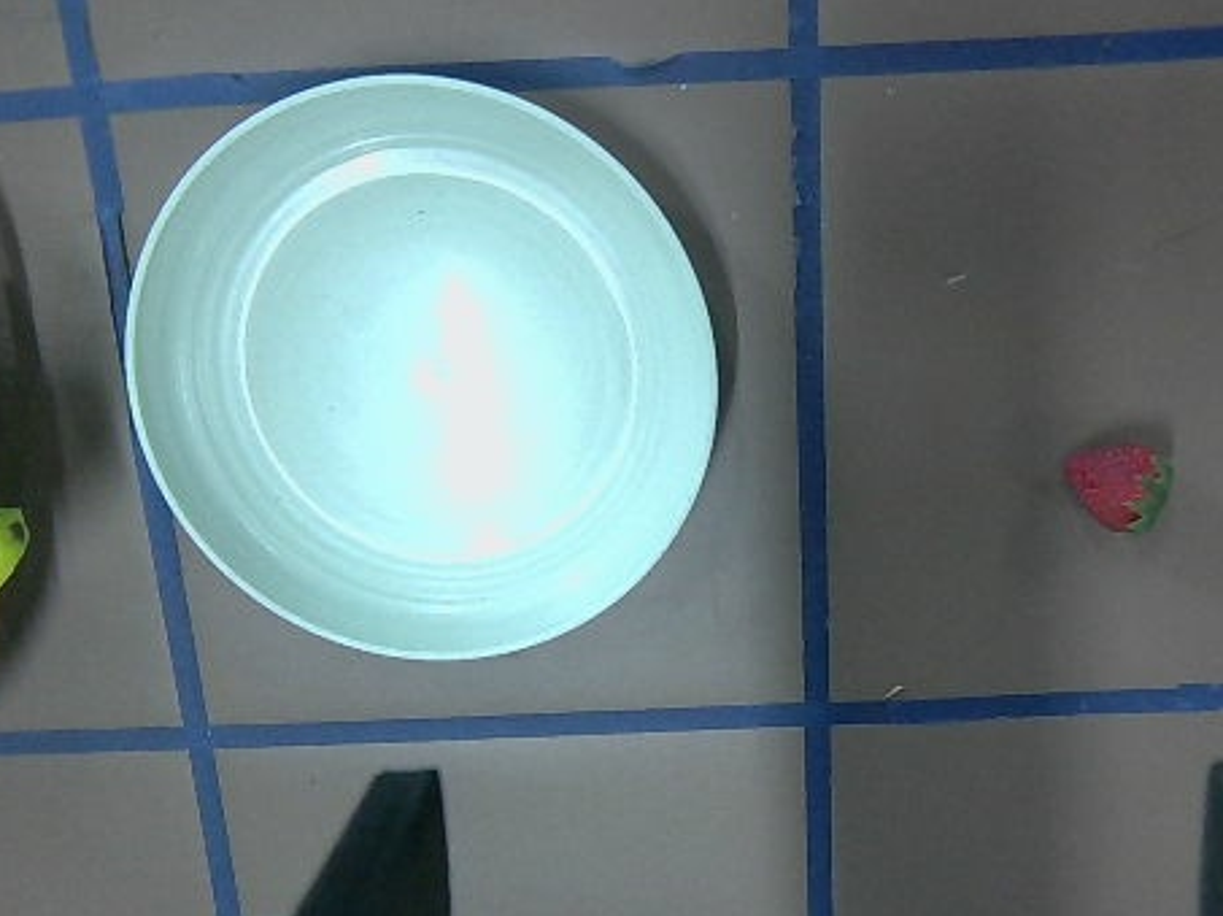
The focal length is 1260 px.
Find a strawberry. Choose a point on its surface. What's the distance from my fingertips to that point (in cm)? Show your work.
Where the fingertips would meet: pixel (823, 792), depth ≈ 15.9 cm
Strawberry: pixel (1121, 482), depth ≈ 43.2 cm
Ahead = object depth - fingertip depth = 43.2 - 15.9 = 27.3 cm
Right of the fingertips ≈ 12.2 cm
Down from the fingertips ≈ -4.0 cm
Straight-line distance = √(ahead² + right² + down²) = √(27.3² + 12.2² + (-4.0)²) = 30.2 cm
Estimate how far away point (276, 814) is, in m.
0.50
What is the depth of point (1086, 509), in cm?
45.9
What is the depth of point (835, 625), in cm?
47.4
